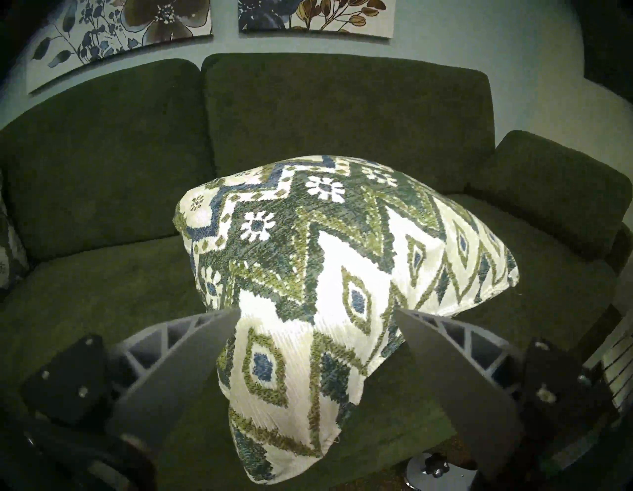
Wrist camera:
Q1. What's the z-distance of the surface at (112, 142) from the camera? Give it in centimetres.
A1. 47.8 cm

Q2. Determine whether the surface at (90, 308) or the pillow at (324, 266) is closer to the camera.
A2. the pillow at (324, 266)

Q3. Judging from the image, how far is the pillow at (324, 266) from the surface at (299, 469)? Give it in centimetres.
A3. 14.8 cm

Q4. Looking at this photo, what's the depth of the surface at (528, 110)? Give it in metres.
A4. 1.241 m

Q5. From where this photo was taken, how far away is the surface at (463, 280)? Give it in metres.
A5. 0.270 m

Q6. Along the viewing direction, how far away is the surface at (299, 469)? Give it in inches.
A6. 5.7 in

